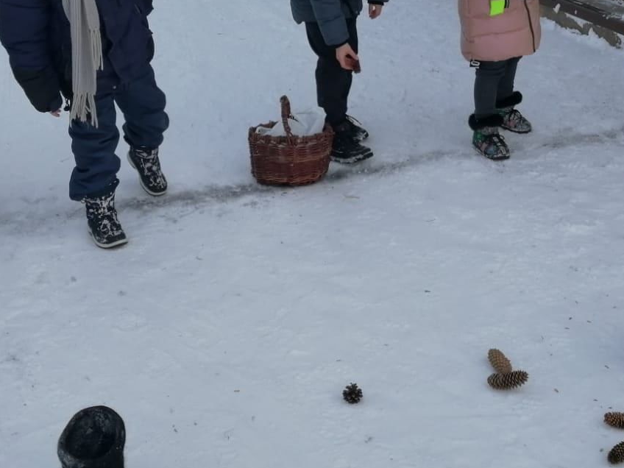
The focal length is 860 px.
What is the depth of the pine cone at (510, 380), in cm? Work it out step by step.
Edge pixels: (487, 381), (528, 376)
Physical span ≈ 12.4 cm
Span in the image = sqrt((528 - 487)^2 + (381 - 376)^2) = 41 px
Distance from the camera = focal length * physical span / span in the image = 860 * 12.4 / 41 = 260.1 cm
